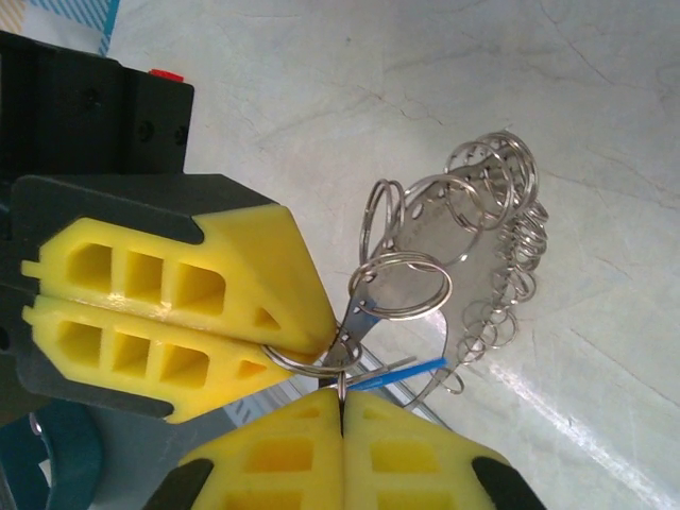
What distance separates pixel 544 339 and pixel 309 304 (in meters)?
0.177

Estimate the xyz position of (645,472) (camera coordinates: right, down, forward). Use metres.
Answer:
(0.147, 0.103, 0.197)

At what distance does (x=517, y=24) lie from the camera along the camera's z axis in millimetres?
229

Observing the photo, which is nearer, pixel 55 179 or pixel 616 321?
pixel 55 179

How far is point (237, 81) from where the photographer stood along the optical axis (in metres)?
0.374

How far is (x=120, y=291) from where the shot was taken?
86mm

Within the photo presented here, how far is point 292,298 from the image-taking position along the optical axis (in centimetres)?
9.1

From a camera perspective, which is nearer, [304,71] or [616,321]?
[616,321]

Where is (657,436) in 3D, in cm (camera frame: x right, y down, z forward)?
(15.1, 8.4, 19.4)

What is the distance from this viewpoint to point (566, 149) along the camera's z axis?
215 millimetres

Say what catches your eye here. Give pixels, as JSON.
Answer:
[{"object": "chain", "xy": [499, 276]}, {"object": "blue key", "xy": [409, 369]}]

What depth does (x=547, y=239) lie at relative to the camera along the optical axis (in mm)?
221

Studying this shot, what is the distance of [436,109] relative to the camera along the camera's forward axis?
0.850 feet

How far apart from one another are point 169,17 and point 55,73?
41.3 cm

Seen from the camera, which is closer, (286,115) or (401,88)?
(401,88)

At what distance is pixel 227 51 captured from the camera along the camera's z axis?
0.382 m

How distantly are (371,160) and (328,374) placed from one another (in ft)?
0.715

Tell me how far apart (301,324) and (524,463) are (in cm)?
20.6
